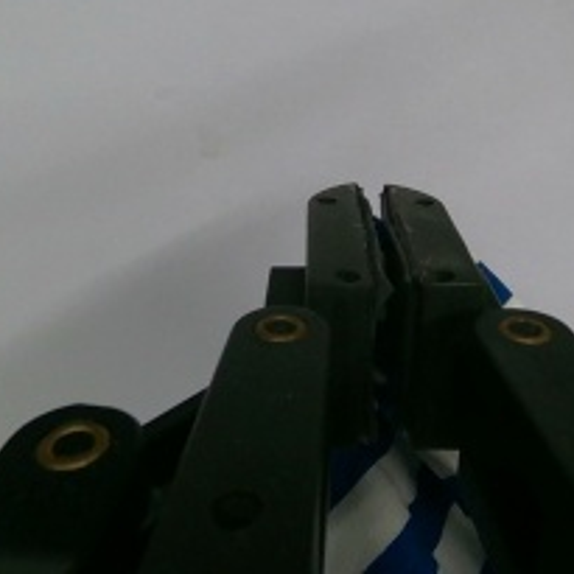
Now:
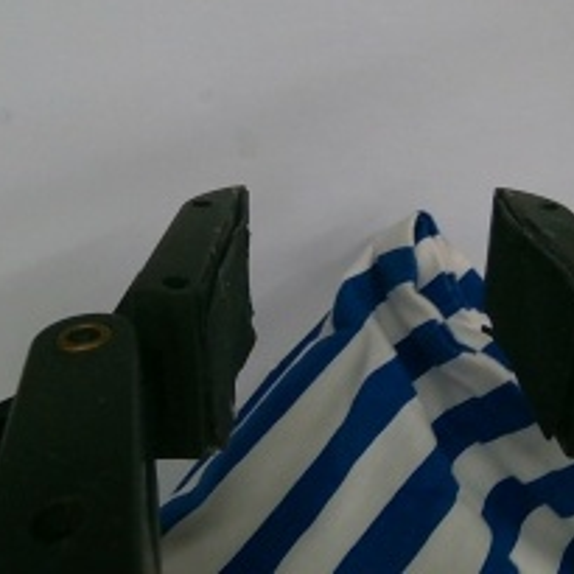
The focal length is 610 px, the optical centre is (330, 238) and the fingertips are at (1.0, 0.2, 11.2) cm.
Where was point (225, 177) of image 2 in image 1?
[187, 180]
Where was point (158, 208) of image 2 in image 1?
[119, 214]
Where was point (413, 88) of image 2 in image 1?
[385, 71]
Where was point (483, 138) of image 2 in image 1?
[461, 123]
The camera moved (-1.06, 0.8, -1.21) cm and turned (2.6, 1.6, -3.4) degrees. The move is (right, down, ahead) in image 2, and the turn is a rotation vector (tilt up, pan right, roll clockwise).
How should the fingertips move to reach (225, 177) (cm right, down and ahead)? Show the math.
Same point in image 1: (187, 180)
Lens distortion: small
Corrected for the turn = (187, 180) rotated by (-2.6, -1.6, 3.4) degrees = (172, 199)
Disparity in x = 172 - 225 = -53 px
Pixels from centre = 172 - 330 = -158 px
Depth = (focal length * move right - pixels from centre * move ahead) / disparity = (610 * (-1.06) - (-158) * (-1.21)) / (-53) = (-646.6 - 191.18) / (-53) = -837.78 / (-53) = 15.8 cm
Right of the camera = (x - centre x) * depth / focal length = (225 - 330) * 15.8 / 610 = -2.7 cm
Down from the camera = (y - centre y) * depth / focal length = (177 - 238) * 15.8 / 610 = -1.6 cm
From the fingertips = (right, down, depth) - fingertips = (-2.7, -1.6, 15.8) - (1.0, 0.2, 11.2) = (-3.7, -1.8, 4.6) cm
Between the fingers? no
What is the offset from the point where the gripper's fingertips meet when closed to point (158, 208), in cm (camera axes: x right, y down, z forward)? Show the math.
Same point in image 1: (119, 214)
Lens distortion: small
Corrected for the turn = (119, 214) rotated by (-2.6, -1.6, 3.4) degrees = (101, 228)
Disparity in x = 101 - 158 = -57 px
Pixels from centre = 101 - 330 = -229 px
Depth = (focal length * move right - pixels from centre * move ahead) / disparity = (610 * (-1.06) - (-229) * (-1.21)) / (-57) = (-646.6 - 277.09) / (-57) = -923.69 / (-57) = 16.2 cm
Right of the camera = (x - centre x) * depth / focal length = (158 - 330) * 16.2 / 610 = -4.6 cm
Down from the camera = (y - centre y) * depth / focal length = (208 - 238) * 16.2 / 610 = -0.8 cm
From the fingertips = (right, down, depth) - fingertips = (-4.6, -0.8, 16.2) - (1.0, 0.2, 11.2) = (-5.6, -1.0, 5.0) cm
Between the fingers? no
